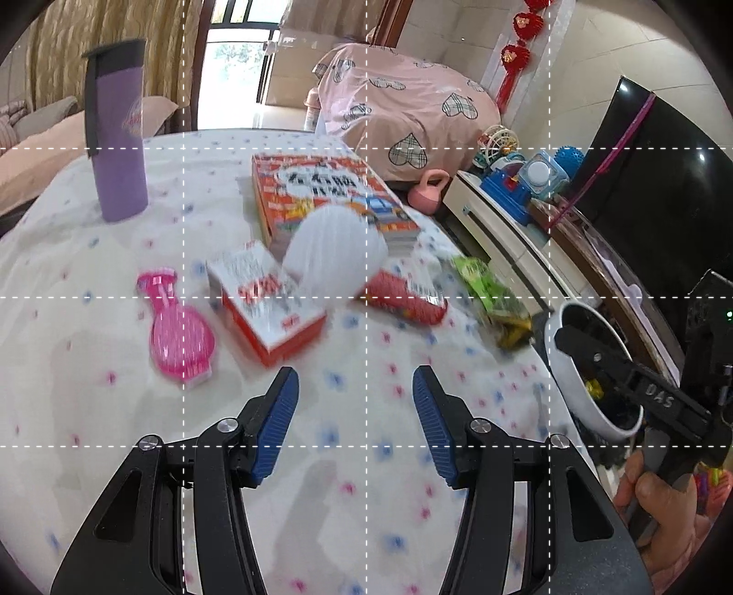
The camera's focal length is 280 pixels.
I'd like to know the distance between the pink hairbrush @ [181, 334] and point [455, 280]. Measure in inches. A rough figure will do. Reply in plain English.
The distance is about 10 inches.
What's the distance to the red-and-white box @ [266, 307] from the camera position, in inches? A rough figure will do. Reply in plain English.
7 inches.
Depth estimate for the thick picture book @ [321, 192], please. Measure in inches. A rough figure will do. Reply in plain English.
Roughly 11 inches from the viewpoint.
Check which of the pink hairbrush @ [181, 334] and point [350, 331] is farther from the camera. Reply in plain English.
Probably point [350, 331].
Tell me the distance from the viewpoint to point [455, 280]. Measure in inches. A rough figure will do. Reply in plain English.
11 inches, roughly.
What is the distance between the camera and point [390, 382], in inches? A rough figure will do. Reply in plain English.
Roughly 8 inches from the viewpoint.
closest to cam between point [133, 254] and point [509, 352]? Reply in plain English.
Point [133, 254] is closer.
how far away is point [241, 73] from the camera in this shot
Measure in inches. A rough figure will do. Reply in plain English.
It's roughly 88 inches from the lens.
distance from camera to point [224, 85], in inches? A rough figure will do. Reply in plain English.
That's 90 inches.
